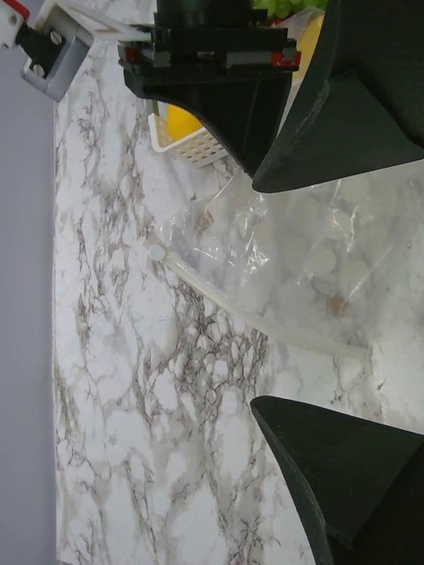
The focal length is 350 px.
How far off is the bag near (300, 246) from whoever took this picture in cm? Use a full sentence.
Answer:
The range from the camera to the bag near (300, 246) is 42.9cm.
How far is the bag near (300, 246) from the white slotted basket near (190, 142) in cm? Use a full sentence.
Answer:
The distance from the bag near (300, 246) to the white slotted basket near (190, 142) is 19.3cm.
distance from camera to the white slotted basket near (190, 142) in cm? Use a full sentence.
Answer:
In camera coordinates, the white slotted basket near (190, 142) has a depth of 44.1cm.
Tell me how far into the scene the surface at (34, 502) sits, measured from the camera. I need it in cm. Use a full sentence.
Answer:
The surface at (34, 502) has a depth from the camera of 57.1cm.
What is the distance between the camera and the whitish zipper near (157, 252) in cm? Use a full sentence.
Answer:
Seen from the camera, the whitish zipper near (157, 252) lies at a depth of 32.1cm.
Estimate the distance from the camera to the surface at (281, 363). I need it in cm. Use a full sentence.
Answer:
The distance between the lens and the surface at (281, 363) is 42.2cm.
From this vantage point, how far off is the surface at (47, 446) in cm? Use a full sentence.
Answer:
The estimated depth of the surface at (47, 446) from the camera is 60.6cm.
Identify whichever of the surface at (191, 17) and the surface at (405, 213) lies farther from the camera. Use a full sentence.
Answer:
Checking the surface at (191, 17) against the surface at (405, 213), the farther from the camera turns out to be the surface at (405, 213).
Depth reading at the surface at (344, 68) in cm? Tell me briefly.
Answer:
The surface at (344, 68) appears at a camera distance of 6.3cm.
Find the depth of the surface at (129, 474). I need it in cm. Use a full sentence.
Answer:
The estimated depth of the surface at (129, 474) from the camera is 51.6cm.
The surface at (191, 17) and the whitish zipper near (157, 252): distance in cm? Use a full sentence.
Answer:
The distance of the surface at (191, 17) from the whitish zipper near (157, 252) is about 18.4cm.
